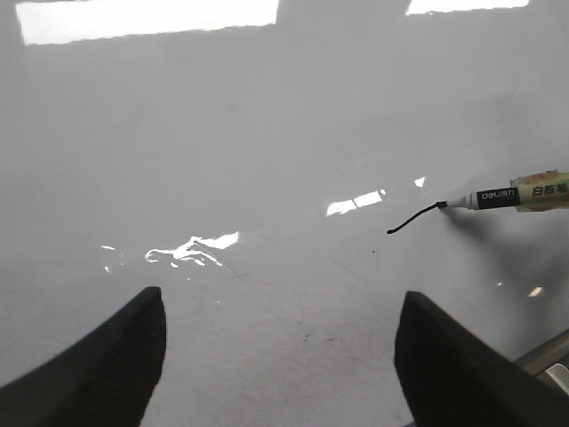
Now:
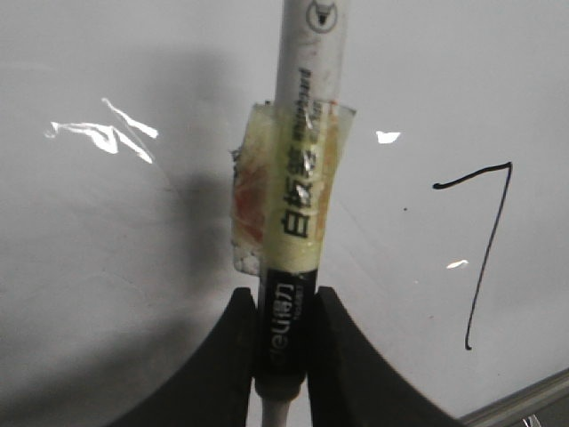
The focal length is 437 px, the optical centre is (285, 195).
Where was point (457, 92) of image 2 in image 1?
[381, 176]
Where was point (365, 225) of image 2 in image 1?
[349, 267]
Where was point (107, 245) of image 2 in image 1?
[212, 311]
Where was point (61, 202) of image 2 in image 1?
[188, 295]
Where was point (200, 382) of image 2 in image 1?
on the gripper
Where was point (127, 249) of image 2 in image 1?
[222, 311]
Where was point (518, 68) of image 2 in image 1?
[418, 147]
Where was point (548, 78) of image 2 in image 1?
[445, 145]
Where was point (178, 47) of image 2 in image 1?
[222, 208]
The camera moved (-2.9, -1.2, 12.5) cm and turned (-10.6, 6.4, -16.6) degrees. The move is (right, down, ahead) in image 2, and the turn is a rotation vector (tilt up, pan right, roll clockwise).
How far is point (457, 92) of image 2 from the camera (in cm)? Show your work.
Match in image 1: (381, 176)
Lens distortion: small
Without the rotation = (381, 176) rotated by (10.6, -6.4, 16.6) degrees = (346, 117)
Disparity in x = 346 − 457 = -111 px
Pixels from centre = 346 − 285 = 61 px
Depth = (focal length × move right − pixels from centre × move ahead) ÷ disparity = (437 × (-2.9) − 61 × 12.5) ÷ (-111) = (-1267.3 − 762.5) ÷ (-111) = -2029.8 ÷ (-111) = 18.3 cm
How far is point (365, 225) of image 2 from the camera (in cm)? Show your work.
Match in image 1: (349, 267)
Lens distortion: small
Without the rotation = (349, 267) rotated by (10.6, -6.4, 16.6) degrees = (289, 194)
Disparity in x = 289 − 365 = -76 px
Pixels from centre = 289 − 285 = 4 px
Depth = (focal length × move right − pixels from centre × move ahead) ÷ disparity = (437 × (-2.9) − 4 × 12.5) ÷ (-76) = (-1267.3 − 50) ÷ (-76) = -1317.3 ÷ (-76) = 17.3 cm
